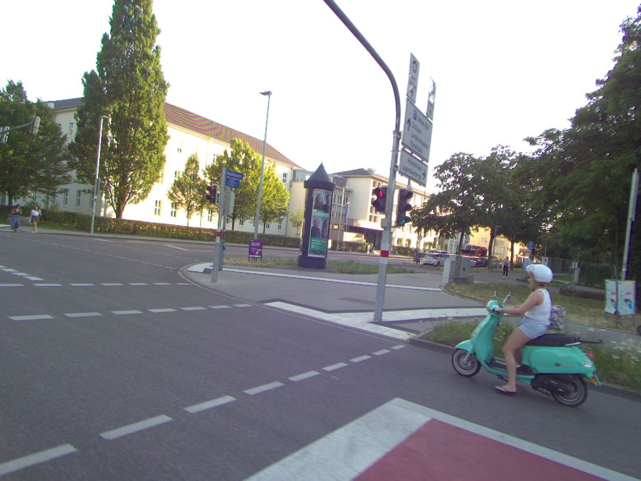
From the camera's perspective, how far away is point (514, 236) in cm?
4559

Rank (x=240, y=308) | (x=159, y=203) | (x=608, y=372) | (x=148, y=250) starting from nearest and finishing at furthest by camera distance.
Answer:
1. (x=608, y=372)
2. (x=240, y=308)
3. (x=148, y=250)
4. (x=159, y=203)

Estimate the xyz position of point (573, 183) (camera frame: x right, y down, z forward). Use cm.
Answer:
(1015, -219, 1545)

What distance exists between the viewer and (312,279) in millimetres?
16087

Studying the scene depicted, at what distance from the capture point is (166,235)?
1431 inches

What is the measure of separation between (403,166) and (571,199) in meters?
11.1

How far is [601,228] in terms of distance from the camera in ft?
56.4

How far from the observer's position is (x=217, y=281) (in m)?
12.9

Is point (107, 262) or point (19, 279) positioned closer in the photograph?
point (19, 279)

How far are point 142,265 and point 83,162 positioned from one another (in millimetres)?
26474

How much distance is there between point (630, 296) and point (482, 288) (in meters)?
7.90

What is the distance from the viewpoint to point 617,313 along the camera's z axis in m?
10.1

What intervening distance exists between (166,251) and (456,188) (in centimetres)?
2466

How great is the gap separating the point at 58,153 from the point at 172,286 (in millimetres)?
31781

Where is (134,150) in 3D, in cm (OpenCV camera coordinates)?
(-1568, -730, 3448)

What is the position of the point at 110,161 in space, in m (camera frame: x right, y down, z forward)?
(-17.50, -6.29, 34.09)

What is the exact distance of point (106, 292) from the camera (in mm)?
8755

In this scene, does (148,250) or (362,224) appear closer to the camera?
(148,250)

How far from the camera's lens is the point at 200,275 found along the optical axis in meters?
14.4

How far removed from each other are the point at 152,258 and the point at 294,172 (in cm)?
5709

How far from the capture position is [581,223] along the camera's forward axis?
51.2 feet

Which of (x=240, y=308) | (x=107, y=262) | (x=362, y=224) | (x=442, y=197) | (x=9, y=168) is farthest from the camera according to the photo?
(x=362, y=224)

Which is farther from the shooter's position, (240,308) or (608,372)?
(240,308)
